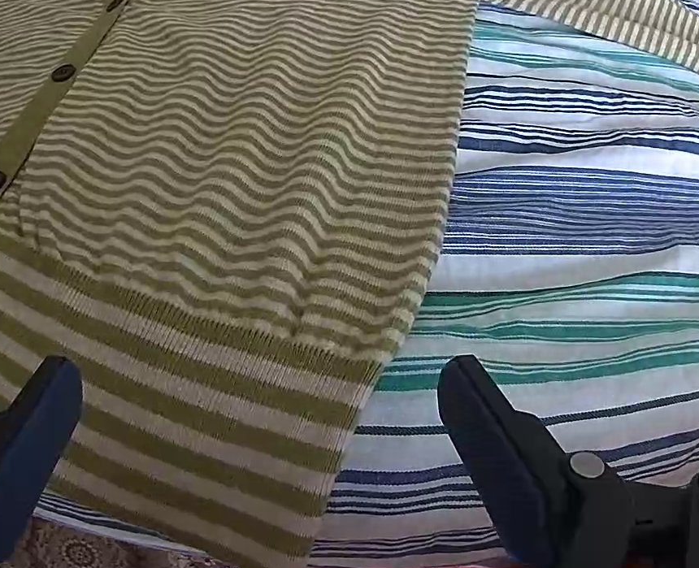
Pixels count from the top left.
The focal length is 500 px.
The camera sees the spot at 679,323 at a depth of 7 inches.
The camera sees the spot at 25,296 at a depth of 6 inches.
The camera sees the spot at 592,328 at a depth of 7 inches.
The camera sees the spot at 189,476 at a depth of 6 inches.
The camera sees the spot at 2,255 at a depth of 7 inches.
